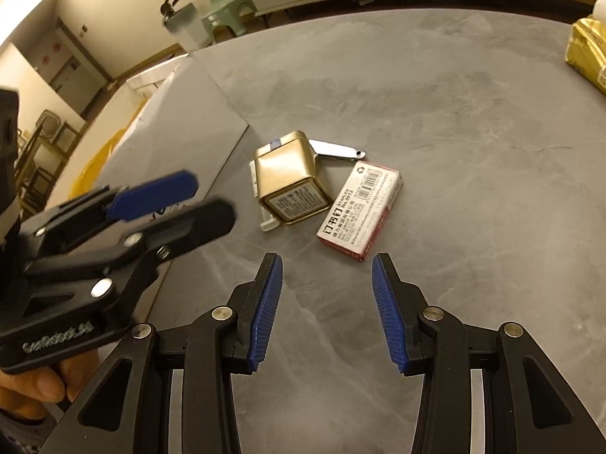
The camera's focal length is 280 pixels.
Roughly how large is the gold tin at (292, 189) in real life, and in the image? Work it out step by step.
True size ≈ 6.7 cm
Endpoints: (272, 142), (305, 218)
Size in pixels = √((305 − 272)² + (218 − 142)²) = 83 px
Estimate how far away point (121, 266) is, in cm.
7.7
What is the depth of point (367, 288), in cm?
18.0
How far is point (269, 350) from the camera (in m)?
0.18
